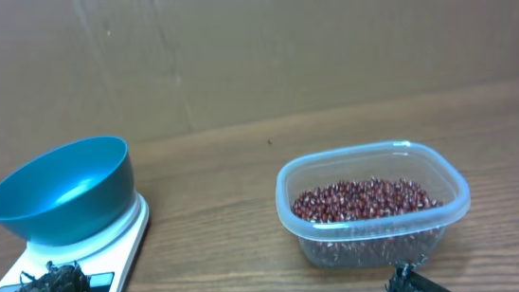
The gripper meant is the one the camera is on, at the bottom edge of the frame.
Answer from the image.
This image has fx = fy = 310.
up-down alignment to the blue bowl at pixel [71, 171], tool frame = 11 cm down
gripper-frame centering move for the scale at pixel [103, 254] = 16 cm to the left, 16 cm down
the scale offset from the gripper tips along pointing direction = 20 cm
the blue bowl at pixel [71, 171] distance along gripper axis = 32 cm
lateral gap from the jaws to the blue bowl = 24 cm to the left
